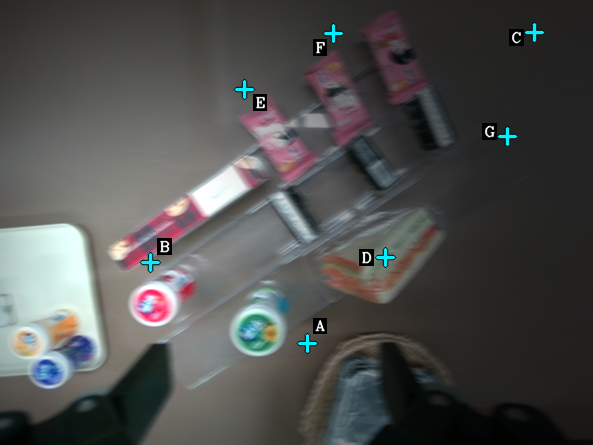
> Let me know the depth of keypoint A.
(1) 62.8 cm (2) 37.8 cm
(1)
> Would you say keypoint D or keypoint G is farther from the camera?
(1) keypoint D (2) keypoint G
(2)
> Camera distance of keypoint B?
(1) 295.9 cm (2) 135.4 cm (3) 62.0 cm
(3)
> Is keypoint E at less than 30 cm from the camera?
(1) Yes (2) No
(2)
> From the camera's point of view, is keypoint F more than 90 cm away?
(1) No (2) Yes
(1)
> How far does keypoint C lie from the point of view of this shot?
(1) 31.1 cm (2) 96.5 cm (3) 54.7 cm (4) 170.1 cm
(3)
